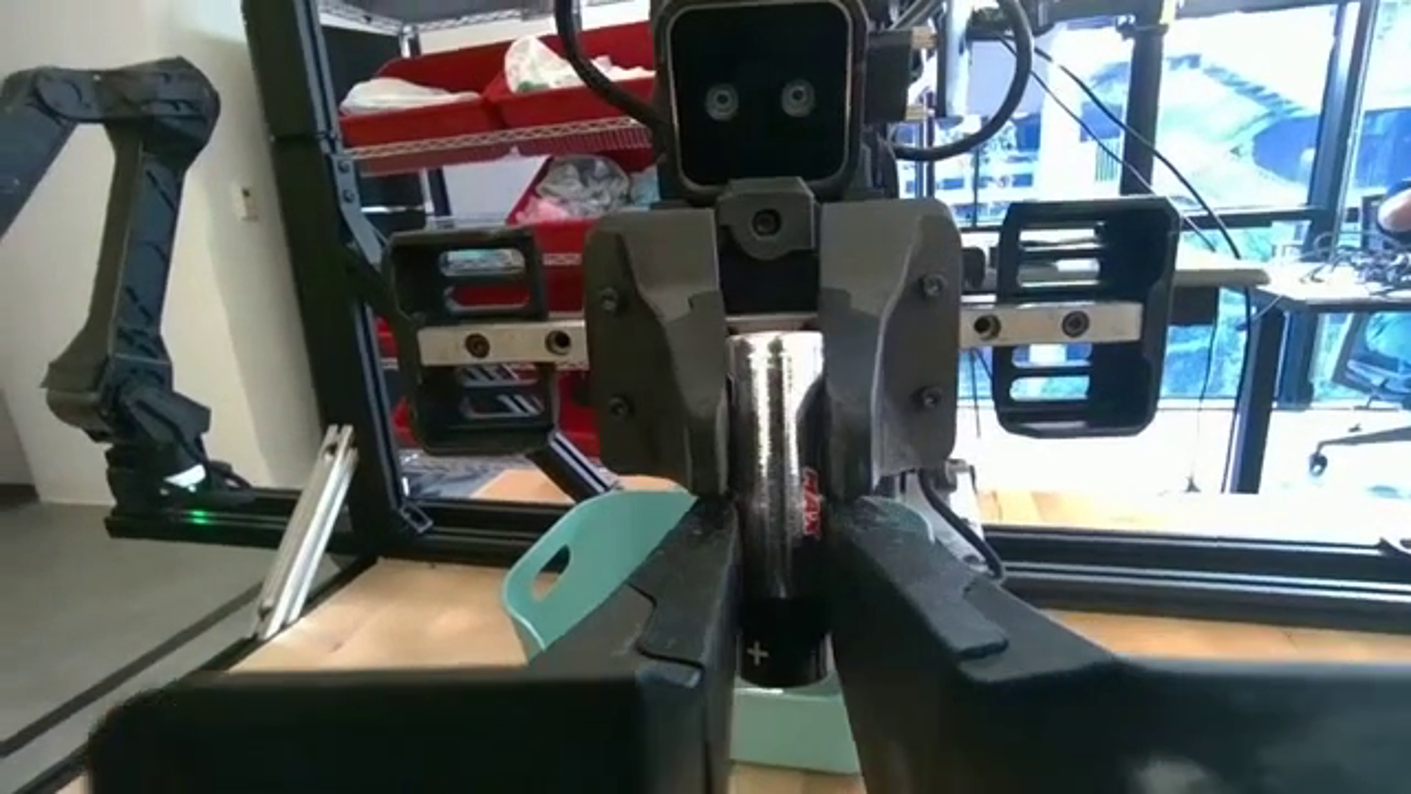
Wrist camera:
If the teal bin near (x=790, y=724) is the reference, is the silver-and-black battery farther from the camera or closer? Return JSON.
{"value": "closer"}
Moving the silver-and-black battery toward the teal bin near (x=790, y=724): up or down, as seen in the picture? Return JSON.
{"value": "down"}
